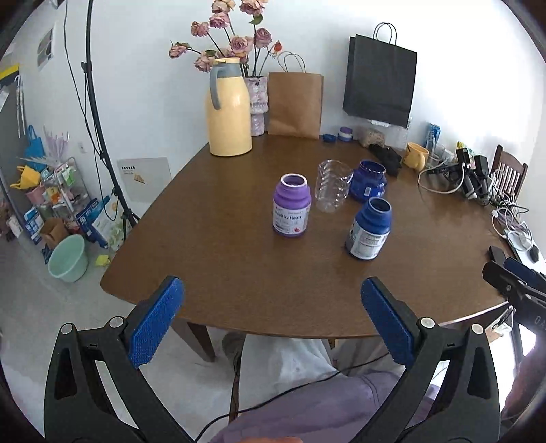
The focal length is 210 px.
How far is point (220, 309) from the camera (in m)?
0.26
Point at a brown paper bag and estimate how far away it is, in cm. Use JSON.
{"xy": [295, 102], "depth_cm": 71.7}
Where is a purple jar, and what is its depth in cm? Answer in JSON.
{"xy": [291, 206], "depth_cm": 33.1}
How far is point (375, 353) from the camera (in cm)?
33.1
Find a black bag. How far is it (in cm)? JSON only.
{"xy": [379, 85], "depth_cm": 57.3}
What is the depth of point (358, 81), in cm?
58.3
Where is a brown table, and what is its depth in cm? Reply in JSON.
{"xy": [239, 273], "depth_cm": 31.4}
